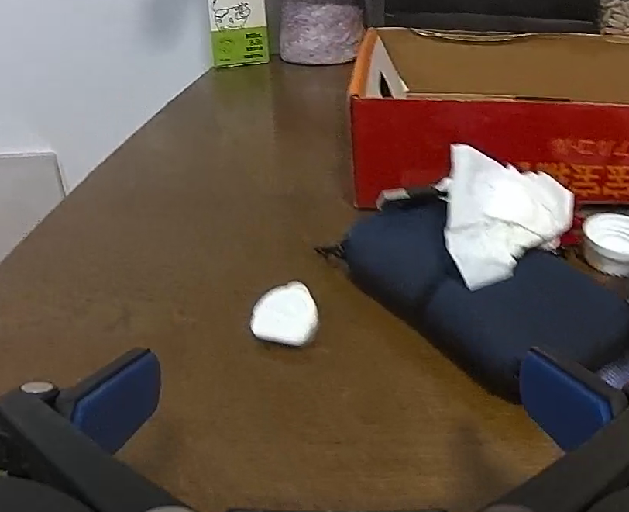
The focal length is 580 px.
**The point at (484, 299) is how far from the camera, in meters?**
0.222 meters

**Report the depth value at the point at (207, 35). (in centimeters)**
80.0 centimeters

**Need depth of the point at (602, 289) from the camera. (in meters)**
0.221 meters

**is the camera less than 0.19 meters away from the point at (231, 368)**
nope

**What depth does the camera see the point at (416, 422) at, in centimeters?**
20.9 centimeters

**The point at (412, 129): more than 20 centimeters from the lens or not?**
yep

